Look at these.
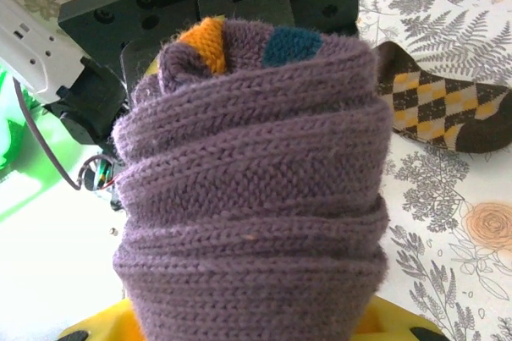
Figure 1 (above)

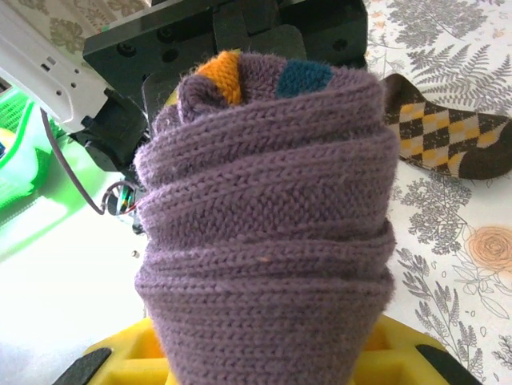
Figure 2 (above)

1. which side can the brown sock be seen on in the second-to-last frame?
right
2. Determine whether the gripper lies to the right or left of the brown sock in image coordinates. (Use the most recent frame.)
left
